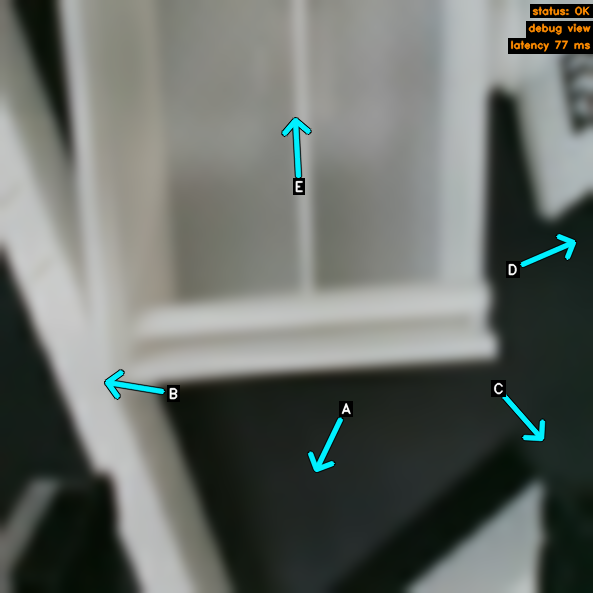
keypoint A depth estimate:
210mm
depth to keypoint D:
194mm
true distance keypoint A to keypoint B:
105mm
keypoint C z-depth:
207mm
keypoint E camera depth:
188mm
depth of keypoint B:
143mm
